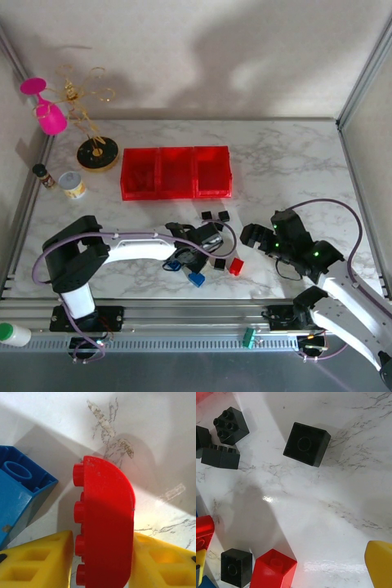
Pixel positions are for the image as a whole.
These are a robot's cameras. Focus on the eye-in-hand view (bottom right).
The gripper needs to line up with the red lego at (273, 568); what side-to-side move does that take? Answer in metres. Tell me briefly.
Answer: It comes to 0.003 m left.
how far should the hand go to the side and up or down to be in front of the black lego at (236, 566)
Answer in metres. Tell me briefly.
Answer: It needs 0.045 m left and 0.097 m down.
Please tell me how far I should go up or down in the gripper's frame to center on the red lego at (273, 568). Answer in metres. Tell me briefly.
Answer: Shift 0.071 m down to line up.
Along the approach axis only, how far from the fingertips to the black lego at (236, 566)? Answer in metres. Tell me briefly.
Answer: 0.068 m along the approach axis.
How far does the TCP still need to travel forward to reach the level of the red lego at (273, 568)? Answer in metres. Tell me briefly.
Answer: 0.046 m or so.
